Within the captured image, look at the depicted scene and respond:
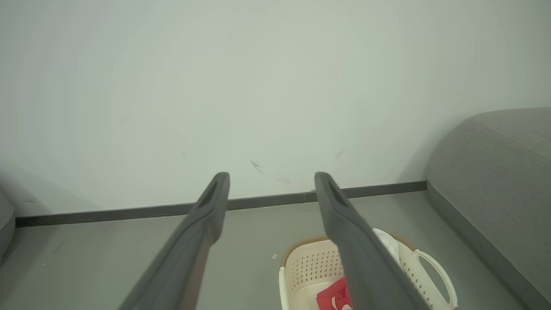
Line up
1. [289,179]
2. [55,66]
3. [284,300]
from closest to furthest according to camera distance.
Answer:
[284,300]
[55,66]
[289,179]

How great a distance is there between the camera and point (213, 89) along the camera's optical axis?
0.52 metres

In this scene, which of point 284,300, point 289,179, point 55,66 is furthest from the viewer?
point 289,179

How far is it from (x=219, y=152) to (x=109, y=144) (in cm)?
29.5

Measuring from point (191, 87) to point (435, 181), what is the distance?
29.32 inches

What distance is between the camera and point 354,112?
59.1 cm

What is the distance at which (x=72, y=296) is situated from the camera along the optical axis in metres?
0.50

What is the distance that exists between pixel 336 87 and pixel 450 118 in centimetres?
38.3

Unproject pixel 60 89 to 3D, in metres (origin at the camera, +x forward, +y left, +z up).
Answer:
(0.482, 0.508, 0.155)

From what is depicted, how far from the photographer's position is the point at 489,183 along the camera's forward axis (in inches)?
18.99

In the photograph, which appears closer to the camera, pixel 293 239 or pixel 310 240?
pixel 310 240

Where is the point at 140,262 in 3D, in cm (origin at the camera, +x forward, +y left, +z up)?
(58.2, 36.6, -29.0)

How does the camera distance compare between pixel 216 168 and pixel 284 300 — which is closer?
pixel 284 300

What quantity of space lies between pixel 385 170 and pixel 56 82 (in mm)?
945

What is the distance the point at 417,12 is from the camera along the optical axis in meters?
0.46

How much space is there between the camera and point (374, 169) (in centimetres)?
72.2

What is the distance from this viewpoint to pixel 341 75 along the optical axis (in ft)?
1.74

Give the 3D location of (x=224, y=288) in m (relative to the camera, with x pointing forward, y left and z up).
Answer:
(0.529, 0.123, -0.325)

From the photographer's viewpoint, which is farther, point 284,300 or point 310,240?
point 310,240

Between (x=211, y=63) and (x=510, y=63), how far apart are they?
788 mm

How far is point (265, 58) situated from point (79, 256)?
29.04 inches

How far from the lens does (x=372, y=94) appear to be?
0.56m

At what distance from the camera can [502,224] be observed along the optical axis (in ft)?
1.49
